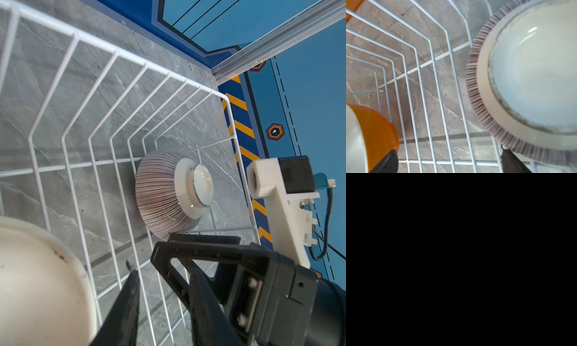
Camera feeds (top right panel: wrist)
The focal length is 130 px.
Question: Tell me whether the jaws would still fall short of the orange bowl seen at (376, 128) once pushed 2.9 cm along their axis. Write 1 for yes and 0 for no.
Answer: 1

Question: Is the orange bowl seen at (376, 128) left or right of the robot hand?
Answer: left

